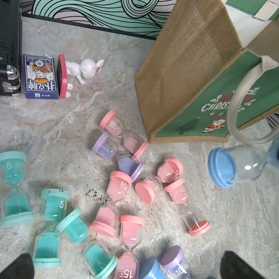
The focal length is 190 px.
Which way to the blue hourglass at column 236, row 167 from the tool tip, left or right? -> Right.
Which way is the blue playing-card box at column 40, row 76 from the fingertips, left or right, and how far? -> Estimate: 0.17 m to the left.
Along the gripper's forward direction, how far do the fingertips have left to the blue hourglass at column 236, row 167? -> Roughly 0.11 m.
Find how much the blue playing-card box at column 40, row 76 is above or below the end effector axis, per the wrist camera. -> Just 0.04 m up.
Suppose you drive the end effector forward by 0.2 m. Would you still come up short of the blue playing-card box at column 40, row 76? True or false? -> true
